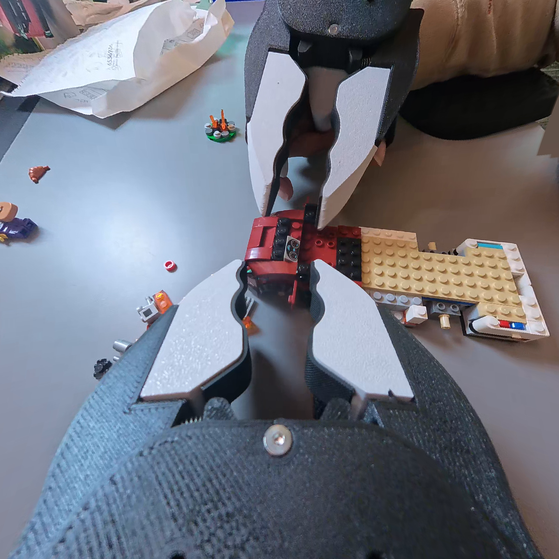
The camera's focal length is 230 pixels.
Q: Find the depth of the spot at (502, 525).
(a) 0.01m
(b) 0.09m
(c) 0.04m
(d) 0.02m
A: c
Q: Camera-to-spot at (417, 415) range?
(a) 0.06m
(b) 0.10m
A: a
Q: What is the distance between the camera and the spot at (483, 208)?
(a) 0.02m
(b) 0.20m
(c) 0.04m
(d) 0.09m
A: b
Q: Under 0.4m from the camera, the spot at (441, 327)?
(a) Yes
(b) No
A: a
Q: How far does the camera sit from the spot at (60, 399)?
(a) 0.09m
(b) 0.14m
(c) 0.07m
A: b
